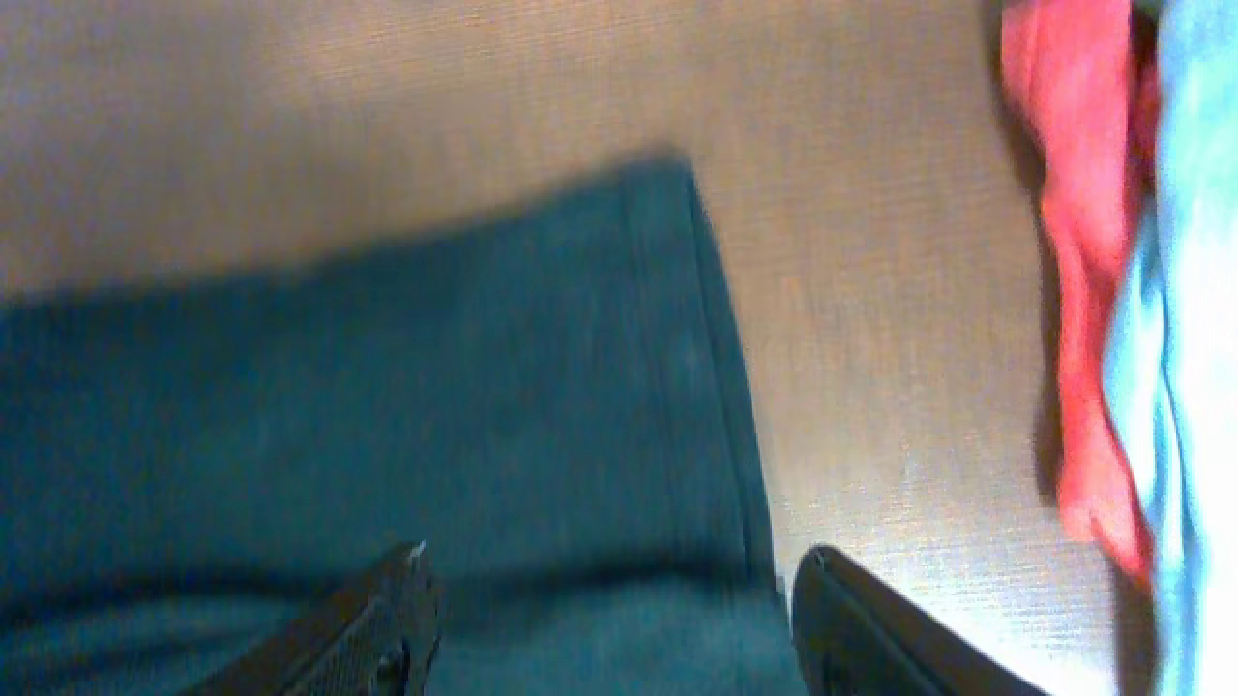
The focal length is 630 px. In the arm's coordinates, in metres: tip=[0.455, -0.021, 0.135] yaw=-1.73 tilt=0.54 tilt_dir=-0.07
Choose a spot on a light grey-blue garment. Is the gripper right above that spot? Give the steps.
Light grey-blue garment: at (1171, 350)
Spot straight below the gripper: (634, 479)
Error right in the image ≈ 0.177 m
Error up in the image ≈ 0.047 m
Image right, in the arm's axes = (cos(yaw), sin(yaw)) = (cos(-1.73), sin(-1.73)) = (-0.159, -0.987)
Image up, in the arm's axes = (-sin(yaw), cos(yaw)) = (0.987, -0.159)
Move = error right × image right + error up × image up = 0.177 × (-0.159, -0.987) + 0.047 × (0.987, -0.159) = (0.018, -0.182) m
Target = tip + move = (0.455, -0.021) + (0.018, -0.182) = (0.473, -0.203) m
Length of the move = √(0.018² + (-0.182)²) = 0.183 m
Lined up (within 0.02 m)? 0.183 ≥ 0.02, so no
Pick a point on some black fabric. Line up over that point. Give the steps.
Black fabric: at (467, 393)
Spot straight below the gripper: (634, 479)
Error right in the image ≈ -0.065 m
Error up in the image ≈ 0.031 m
Image right, in the arm's axes = (cos(yaw), sin(yaw)) = (cos(-1.73), sin(-1.73)) = (-0.159, -0.987)
Image up, in the arm's axes = (-sin(yaw), cos(yaw)) = (0.987, -0.159)
Move = error right × image right + error up × image up = -0.065 × (-0.159, -0.987) + 0.031 × (0.987, -0.159) = (0.041, 0.059) m
Target = tip + move = (0.455, -0.021) + (0.041, 0.059) = (0.496, 0.038) m
Length of the move = √(0.041² + 0.059²) = 0.072 m
Already lined up (within 0.02 m)? 0.072 ≥ 0.02, so no
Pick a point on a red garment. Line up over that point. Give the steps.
Red garment: at (1068, 51)
Spot straight below the gripper: (634, 479)
Error right in the image ≈ 0.153 m
Error up in the image ≈ 0.153 m
Image right, in the arm's axes = (cos(yaw), sin(yaw)) = (cos(-1.73), sin(-1.73)) = (-0.159, -0.987)
Image up, in the arm's axes = (-sin(yaw), cos(yaw)) = (0.987, -0.159)
Move = error right × image right + error up × image up = 0.153 × (-0.159, -0.987) + 0.153 × (0.987, -0.159) = (0.127, -0.175) m
Target = tip + move = (0.455, -0.021) + (0.127, -0.175) = (0.582, -0.196) m
Length of the move = √(0.127² + (-0.175)²) = 0.216 m
Already lined up (within 0.02 m)? 0.216 ≥ 0.02, so no
